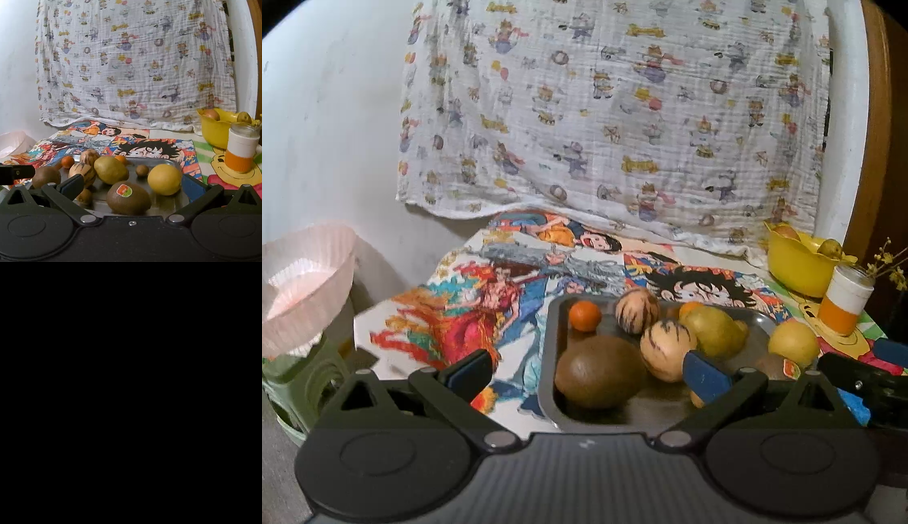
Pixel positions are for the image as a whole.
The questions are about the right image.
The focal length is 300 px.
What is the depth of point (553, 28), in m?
0.44
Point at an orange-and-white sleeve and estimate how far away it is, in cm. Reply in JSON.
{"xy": [846, 300], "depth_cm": 33.8}
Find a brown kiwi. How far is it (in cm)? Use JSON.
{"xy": [599, 373], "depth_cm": 19.7}
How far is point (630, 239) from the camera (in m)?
0.60
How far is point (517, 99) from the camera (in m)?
0.51
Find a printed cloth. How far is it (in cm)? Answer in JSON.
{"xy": [609, 113], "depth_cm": 49.8}
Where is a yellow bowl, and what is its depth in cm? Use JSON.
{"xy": [799, 262], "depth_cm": 43.7}
